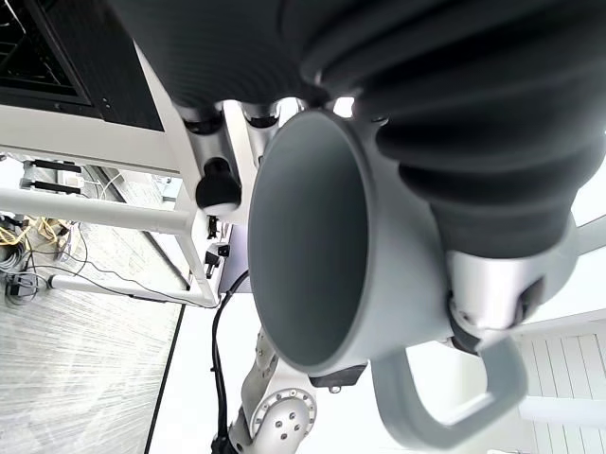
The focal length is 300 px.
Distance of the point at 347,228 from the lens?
5.1 in
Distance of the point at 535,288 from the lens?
2.8 in
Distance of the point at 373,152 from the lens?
2.8 in
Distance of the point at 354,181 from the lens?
4.5 in
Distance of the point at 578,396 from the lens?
87.9 in
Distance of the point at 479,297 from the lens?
2.9 in
